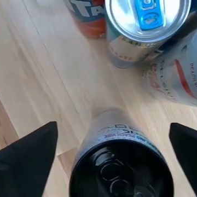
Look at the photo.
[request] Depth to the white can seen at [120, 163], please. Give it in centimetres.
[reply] 9.4 cm
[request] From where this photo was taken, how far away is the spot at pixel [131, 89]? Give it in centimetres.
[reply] 24.4 cm
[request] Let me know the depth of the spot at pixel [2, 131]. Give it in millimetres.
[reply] 300 mm
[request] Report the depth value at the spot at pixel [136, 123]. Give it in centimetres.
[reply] 24.7 cm
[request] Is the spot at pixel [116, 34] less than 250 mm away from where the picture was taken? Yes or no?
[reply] yes
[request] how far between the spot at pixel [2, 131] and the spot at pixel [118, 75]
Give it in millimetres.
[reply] 217 mm
